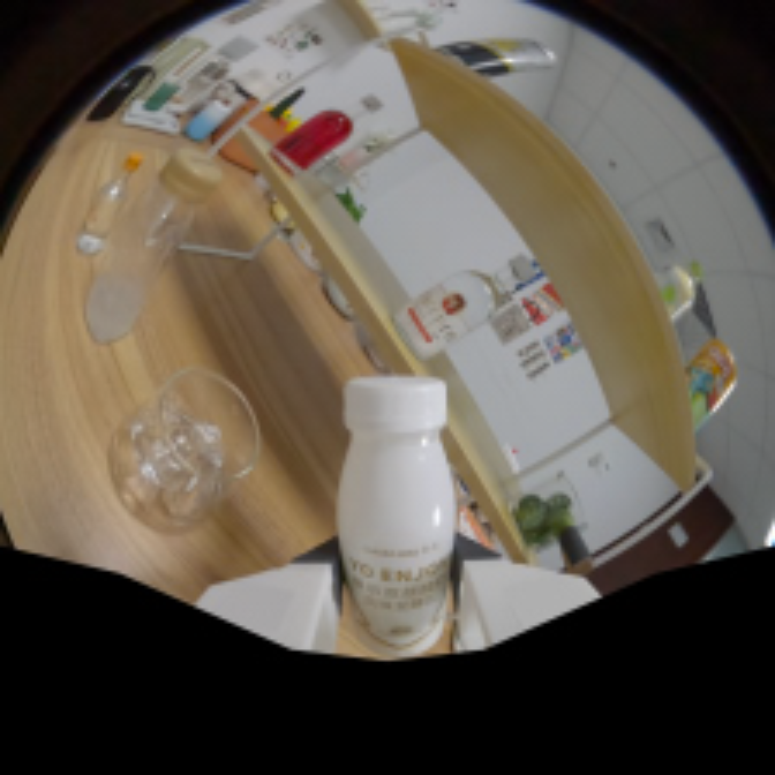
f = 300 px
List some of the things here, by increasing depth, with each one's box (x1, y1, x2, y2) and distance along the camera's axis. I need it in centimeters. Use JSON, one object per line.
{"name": "clear glass cup", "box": [107, 367, 259, 533], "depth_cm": 16.9}
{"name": "clear glass bottle", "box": [394, 256, 522, 360], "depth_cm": 17.6}
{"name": "green potted plant", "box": [512, 488, 592, 574], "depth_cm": 19.6}

